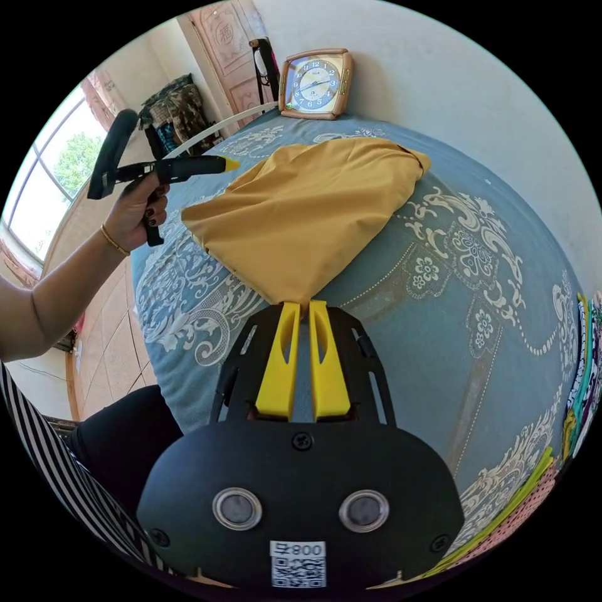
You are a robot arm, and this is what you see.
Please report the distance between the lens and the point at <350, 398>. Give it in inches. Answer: 2.5
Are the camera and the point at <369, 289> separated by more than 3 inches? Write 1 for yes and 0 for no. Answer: 1
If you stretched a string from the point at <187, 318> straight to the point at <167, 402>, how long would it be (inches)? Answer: 5.0
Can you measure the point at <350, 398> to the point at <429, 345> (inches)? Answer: 6.4
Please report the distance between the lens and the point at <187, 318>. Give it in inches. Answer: 8.9
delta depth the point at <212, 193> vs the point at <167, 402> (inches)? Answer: 7.1
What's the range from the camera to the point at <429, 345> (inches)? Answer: 6.5
